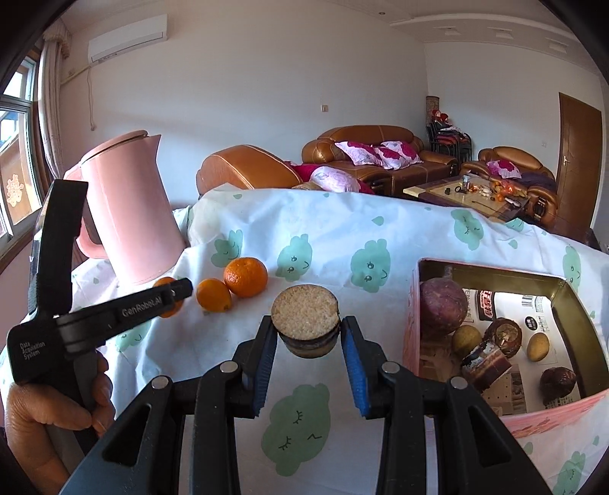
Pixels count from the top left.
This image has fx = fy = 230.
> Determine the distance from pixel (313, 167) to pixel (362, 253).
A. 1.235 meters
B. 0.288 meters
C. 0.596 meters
A
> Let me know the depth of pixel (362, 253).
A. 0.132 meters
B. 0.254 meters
B
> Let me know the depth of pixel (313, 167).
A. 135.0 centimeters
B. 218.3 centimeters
A
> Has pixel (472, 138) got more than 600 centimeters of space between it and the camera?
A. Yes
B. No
B
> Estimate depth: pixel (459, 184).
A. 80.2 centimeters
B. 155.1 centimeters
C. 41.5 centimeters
B
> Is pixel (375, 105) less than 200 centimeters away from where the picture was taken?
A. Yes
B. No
B
